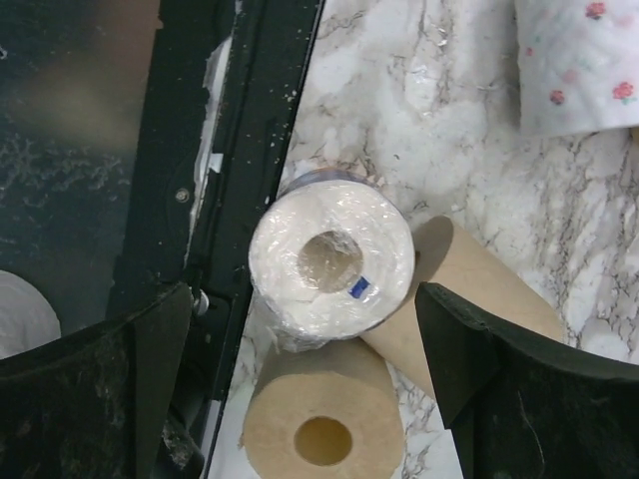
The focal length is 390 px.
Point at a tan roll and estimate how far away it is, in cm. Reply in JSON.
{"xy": [333, 389], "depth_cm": 26.3}
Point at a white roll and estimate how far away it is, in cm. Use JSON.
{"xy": [331, 256], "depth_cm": 24.5}
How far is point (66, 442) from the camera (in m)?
0.074
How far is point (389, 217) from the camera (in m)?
0.237
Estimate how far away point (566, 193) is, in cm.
33.2
